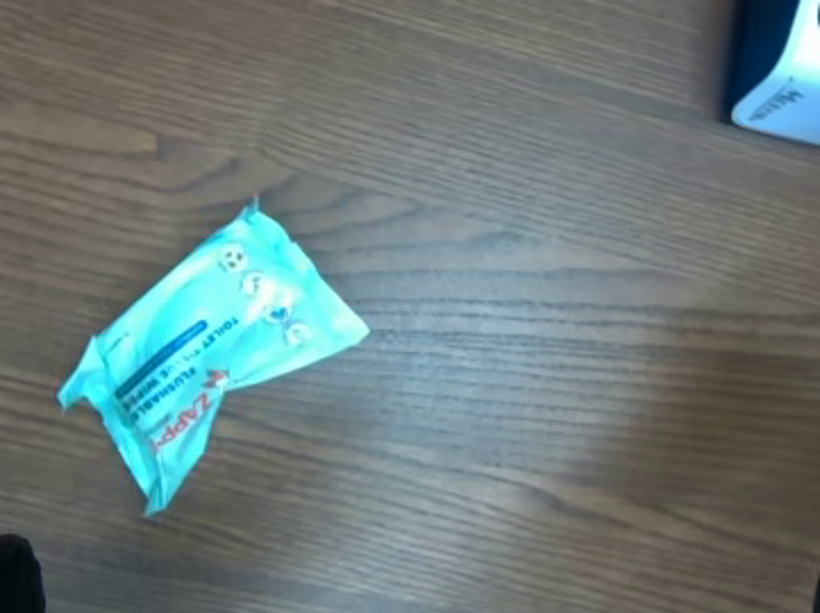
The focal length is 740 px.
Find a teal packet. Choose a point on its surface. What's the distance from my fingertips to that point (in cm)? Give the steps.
Where the fingertips would meet: at (406, 578), depth ≈ 9.5 cm
Teal packet: at (241, 316), depth ≈ 32.9 cm
Ahead = object depth − fingertip depth = 32.9 − 9.5 = 23.4 cm
Right of the fingertips ≈ -7.5 cm
Down from the fingertips ≈ -3.4 cm
Straight-line distance = √(ahead² + right² + down²) = √(23.4² + (-7.5)² + (-3.4)²) = 24.8 cm
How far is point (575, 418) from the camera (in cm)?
37.8
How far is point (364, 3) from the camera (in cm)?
37.8
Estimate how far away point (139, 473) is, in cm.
32.9
